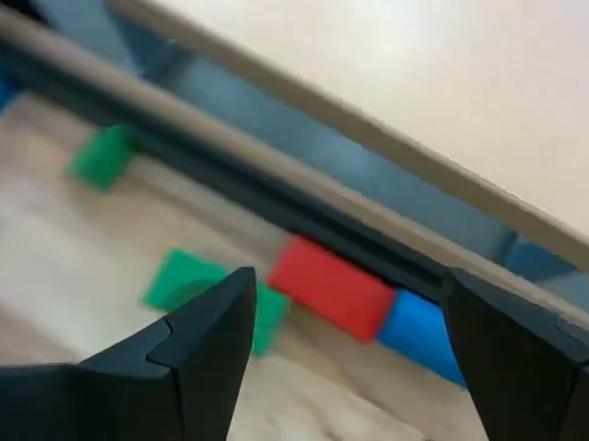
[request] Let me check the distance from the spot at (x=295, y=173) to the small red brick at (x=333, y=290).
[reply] The small red brick at (x=333, y=290) lies at a distance from the spot at (x=295, y=173) of about 7.1cm.
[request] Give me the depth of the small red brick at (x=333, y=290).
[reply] The small red brick at (x=333, y=290) sits 20.6cm from the camera.
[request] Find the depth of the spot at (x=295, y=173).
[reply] From the lens, the spot at (x=295, y=173) is about 23.0cm away.
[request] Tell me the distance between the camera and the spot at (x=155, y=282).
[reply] The depth of the spot at (x=155, y=282) is 18.6cm.
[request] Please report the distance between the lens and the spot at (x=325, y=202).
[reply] The spot at (x=325, y=202) appears at a camera distance of 22.3cm.
